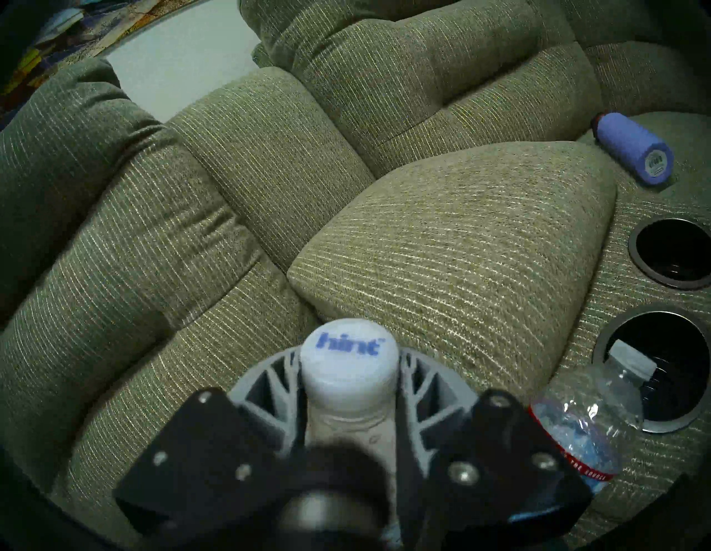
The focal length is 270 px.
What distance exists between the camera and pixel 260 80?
49.3cm

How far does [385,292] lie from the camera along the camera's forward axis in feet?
0.74

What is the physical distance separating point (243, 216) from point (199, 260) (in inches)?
5.86

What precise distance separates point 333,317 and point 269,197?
0.28 m

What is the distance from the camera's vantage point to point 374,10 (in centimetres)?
43.6

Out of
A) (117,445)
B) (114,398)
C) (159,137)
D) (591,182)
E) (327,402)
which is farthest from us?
(159,137)

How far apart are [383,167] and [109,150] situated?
18.33 inches

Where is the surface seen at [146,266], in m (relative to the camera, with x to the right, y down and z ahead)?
(-0.256, -0.009, 0.306)

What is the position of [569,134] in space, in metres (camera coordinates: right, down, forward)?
(0.481, -0.309, 0.512)

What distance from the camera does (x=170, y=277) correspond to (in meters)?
0.32

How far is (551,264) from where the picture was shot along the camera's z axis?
180 mm

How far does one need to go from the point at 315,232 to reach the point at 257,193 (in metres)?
0.12

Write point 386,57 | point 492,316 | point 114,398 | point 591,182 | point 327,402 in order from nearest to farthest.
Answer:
point 327,402, point 492,316, point 591,182, point 114,398, point 386,57

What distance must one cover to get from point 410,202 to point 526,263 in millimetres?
157

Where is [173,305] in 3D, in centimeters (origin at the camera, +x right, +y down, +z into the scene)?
(-22.9, 4.0, 32.4)

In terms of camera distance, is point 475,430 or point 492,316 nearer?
point 475,430

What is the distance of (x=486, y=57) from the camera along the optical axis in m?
0.48

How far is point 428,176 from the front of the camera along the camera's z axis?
0.34 meters

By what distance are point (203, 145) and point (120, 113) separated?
14.7 cm

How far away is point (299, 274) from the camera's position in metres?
0.37

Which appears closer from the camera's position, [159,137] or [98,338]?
[98,338]

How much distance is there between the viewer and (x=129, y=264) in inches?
11.77

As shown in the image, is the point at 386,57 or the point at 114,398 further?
the point at 386,57
